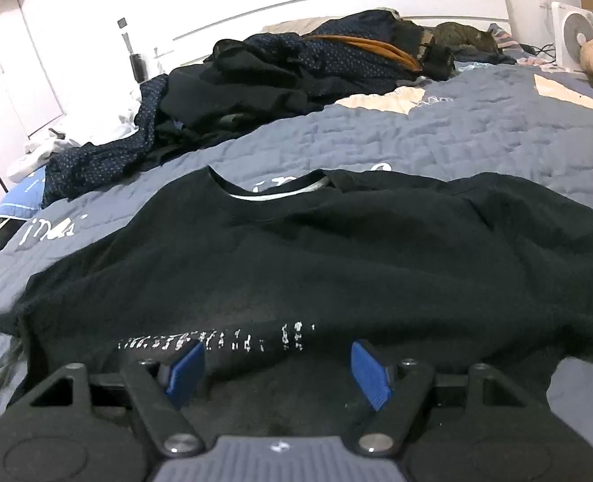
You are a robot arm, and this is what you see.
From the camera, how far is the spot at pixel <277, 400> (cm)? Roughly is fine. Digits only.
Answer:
20
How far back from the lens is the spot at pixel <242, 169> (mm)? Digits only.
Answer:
514
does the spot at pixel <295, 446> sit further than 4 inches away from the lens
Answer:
No.
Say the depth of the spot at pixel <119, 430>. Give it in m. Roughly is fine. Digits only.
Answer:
0.05
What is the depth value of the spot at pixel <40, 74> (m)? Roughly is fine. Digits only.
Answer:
1.64
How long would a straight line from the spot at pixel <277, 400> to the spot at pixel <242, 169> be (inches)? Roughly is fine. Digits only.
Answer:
15
